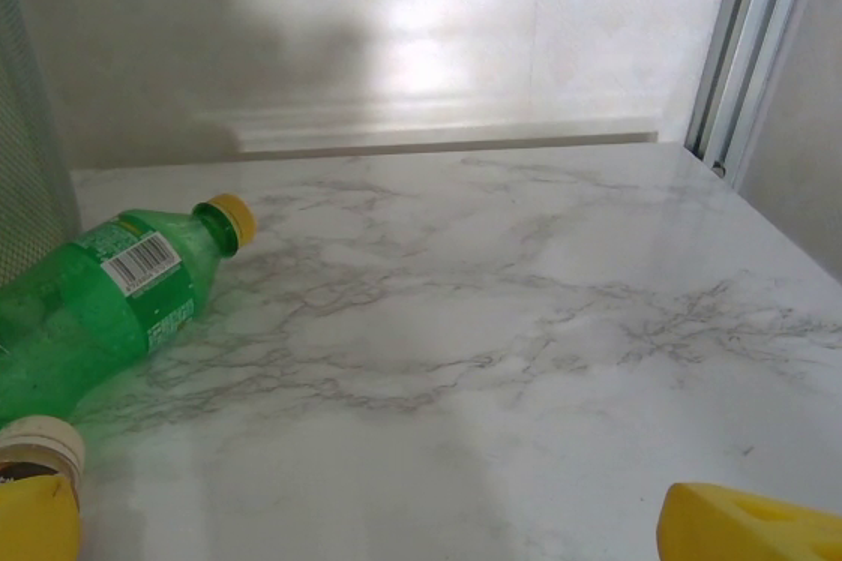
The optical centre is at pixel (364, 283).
position of the green bottle wrt camera, x right, y down, z forward, units cm?
-12.9, 2.5, 21.9
